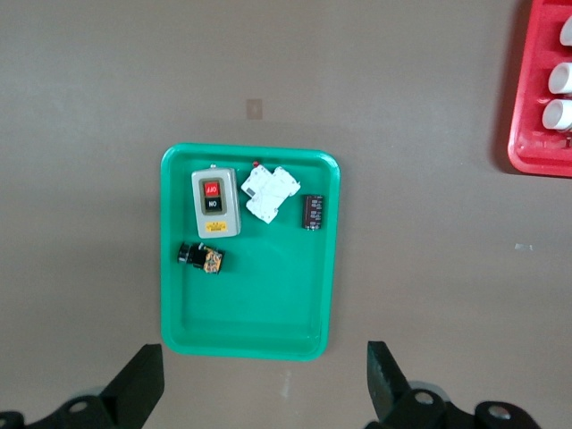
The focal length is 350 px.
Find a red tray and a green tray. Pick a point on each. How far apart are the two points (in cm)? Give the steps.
Red tray: at (539, 151), depth: about 51.7 cm
Green tray: at (264, 308), depth: about 56.8 cm
Difference in the image plane: about 48.5 cm
Depth difference = 56.8 - 51.7 = 5.1 cm
Total distance = sqrt(difference in the image plane^2 + depth difference^2) = sqrt(48.5^2 + 5.1^2) = 48.8 cm
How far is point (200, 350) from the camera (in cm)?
55.4
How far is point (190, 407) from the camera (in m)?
0.603
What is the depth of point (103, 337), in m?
0.583
